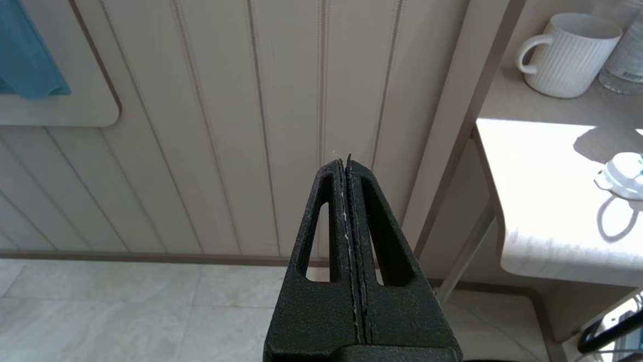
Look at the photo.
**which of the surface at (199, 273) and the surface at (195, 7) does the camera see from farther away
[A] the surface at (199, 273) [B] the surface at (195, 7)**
A

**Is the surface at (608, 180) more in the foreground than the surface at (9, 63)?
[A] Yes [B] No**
A

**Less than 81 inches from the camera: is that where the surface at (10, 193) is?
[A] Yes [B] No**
A

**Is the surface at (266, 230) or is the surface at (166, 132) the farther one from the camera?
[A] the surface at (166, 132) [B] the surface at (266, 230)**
B

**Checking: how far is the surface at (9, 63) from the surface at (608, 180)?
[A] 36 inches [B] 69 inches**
A

